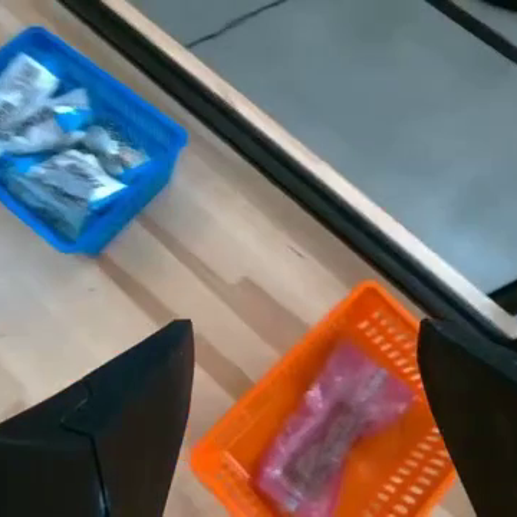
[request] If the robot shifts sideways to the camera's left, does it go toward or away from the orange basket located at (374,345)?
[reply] Away from
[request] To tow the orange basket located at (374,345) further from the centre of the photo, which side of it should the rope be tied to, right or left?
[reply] Right
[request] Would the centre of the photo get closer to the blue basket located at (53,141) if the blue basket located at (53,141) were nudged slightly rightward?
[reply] Yes
